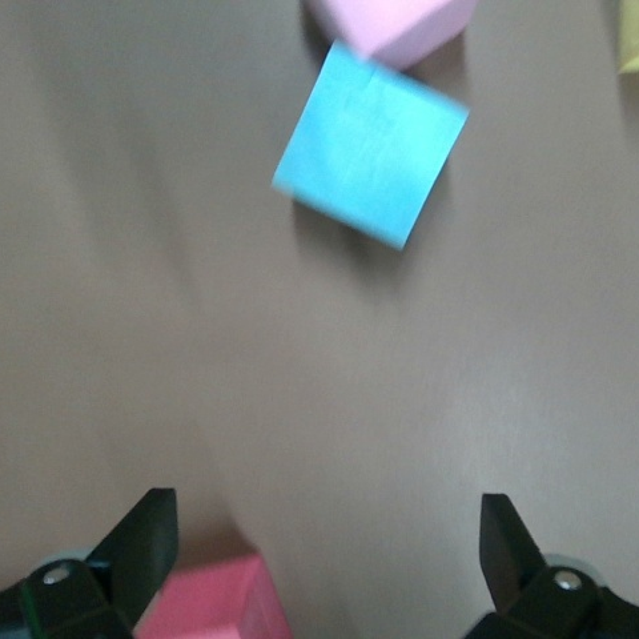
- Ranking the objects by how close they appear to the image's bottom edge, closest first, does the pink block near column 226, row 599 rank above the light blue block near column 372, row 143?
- Yes.
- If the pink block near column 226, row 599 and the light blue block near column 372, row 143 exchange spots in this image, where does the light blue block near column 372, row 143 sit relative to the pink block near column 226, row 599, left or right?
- Left.
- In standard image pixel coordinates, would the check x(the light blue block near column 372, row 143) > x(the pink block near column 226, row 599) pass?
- Yes.
